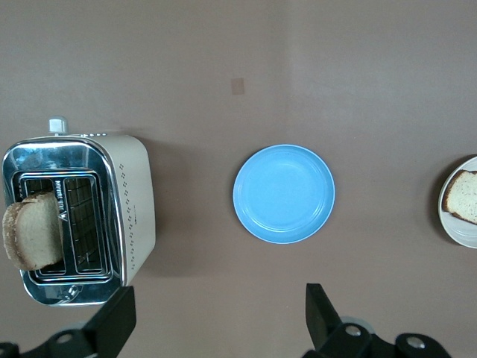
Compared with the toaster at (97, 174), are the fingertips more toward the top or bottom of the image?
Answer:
The fingertips are closer to the bottom edge than the toaster at (97, 174).
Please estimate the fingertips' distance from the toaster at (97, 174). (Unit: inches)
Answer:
About 11.7in.
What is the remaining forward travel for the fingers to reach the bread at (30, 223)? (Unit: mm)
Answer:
Still 209mm.
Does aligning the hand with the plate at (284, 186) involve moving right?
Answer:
Yes.
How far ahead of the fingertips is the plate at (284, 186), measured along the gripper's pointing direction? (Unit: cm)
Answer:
It's 41.5cm.
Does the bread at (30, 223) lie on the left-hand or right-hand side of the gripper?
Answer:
That's left.
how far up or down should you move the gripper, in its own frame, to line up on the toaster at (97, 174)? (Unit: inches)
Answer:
Go 2.1in up.
